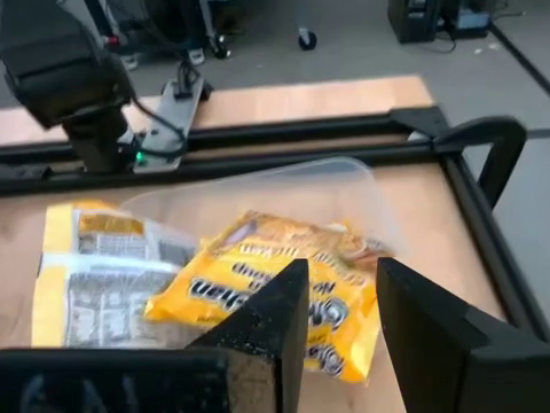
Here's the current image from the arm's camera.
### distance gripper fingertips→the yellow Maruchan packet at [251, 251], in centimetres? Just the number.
14

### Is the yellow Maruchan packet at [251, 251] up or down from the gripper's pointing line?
down

